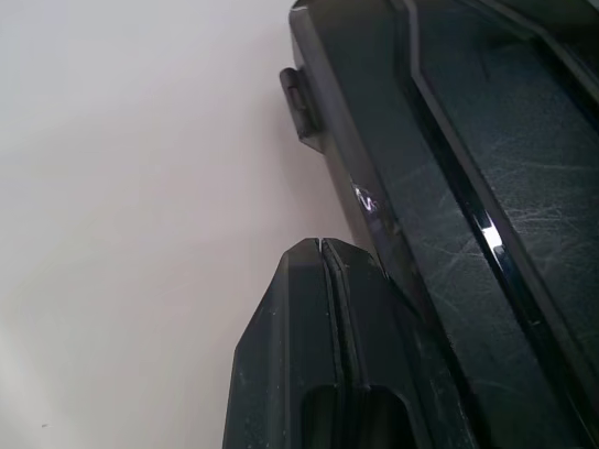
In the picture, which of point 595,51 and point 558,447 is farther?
point 595,51

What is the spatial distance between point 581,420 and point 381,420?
3.1 cm

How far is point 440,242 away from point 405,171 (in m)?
0.02

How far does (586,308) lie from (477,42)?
0.06 metres

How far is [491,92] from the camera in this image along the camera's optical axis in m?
0.10

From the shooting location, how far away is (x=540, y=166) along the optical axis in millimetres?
85

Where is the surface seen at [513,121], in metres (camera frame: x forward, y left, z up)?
(0.091, -0.044, 0.021)

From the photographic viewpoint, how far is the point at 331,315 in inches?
2.72

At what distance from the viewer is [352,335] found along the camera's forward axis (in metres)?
0.07

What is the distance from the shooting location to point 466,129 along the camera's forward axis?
9.2 centimetres

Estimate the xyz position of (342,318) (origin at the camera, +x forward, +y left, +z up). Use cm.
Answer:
(6.9, -0.7, -1.5)

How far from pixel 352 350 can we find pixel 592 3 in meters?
0.10

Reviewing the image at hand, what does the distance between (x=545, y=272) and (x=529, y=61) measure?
1.98 inches

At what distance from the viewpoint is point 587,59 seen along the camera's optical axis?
0.317 ft

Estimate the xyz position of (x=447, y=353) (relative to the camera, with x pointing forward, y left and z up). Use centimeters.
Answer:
(7.2, -2.4, -2.1)

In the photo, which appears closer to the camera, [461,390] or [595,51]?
[461,390]

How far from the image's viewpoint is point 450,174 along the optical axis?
0.288 feet

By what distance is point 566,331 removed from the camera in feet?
0.23

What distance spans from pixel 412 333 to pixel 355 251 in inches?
0.90

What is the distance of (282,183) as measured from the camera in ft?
0.41

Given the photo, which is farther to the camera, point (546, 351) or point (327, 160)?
point (327, 160)
